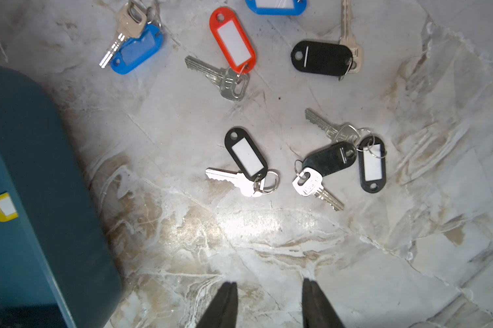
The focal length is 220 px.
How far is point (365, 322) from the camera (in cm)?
23.2
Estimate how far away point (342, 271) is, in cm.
21.9
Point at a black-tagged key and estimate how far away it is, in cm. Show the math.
Location: (315, 57)
Endpoints: (290, 54), (351, 62)
Size in pixels = sqrt((351 - 290)^2 + (62 - 54)^2) = 62 px
Real size: about 4.8 cm
Distance = focal length * real size / size in pixels = 220 * 4.8 / 62 = 17.0 cm
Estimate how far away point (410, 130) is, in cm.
19.1
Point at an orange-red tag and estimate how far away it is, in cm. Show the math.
Location: (228, 32)
Endpoints: (220, 47), (245, 33)
Size in pixels = sqrt((245 - 220)^2 + (47 - 33)^2) = 29 px
Real size: about 2.2 cm
Distance = focal length * real size / size in pixels = 220 * 2.2 / 29 = 16.7 cm
